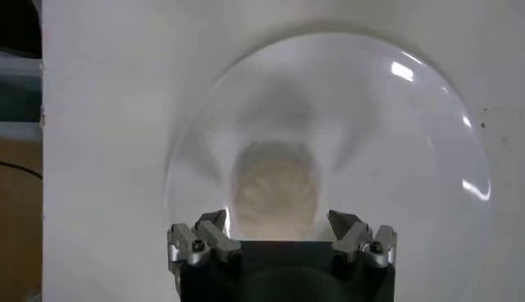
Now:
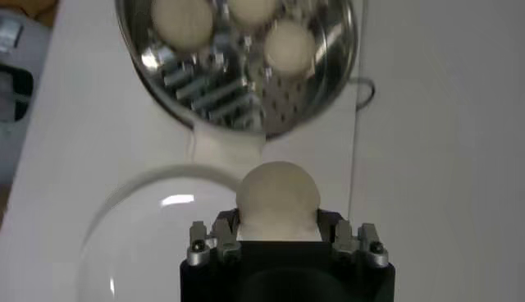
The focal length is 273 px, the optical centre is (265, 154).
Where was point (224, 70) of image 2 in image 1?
out of view
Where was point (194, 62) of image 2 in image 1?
out of view
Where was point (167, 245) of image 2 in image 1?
[302, 159]
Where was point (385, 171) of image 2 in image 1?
out of view
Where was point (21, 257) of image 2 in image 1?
[83, 189]
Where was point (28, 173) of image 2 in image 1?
[61, 53]
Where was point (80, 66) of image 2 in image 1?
out of view
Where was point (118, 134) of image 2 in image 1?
out of view
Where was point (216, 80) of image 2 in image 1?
out of view
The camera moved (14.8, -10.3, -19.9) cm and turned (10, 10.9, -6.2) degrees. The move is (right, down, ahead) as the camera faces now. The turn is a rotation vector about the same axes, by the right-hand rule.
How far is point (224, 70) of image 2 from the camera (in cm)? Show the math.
Match in image 1: out of view, so can't triangulate
Estimated depth ≈ 37.7 cm
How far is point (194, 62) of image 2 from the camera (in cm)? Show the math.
Match in image 1: out of view, so can't triangulate
Estimated depth ≈ 36.6 cm
